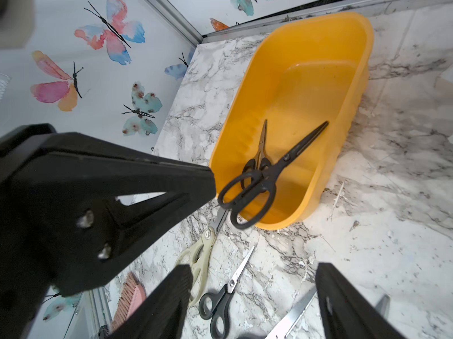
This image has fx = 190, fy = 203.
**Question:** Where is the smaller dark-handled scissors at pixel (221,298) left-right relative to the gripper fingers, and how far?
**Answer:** 4.0 cm left

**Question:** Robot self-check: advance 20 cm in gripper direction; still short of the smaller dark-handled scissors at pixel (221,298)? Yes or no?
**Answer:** no

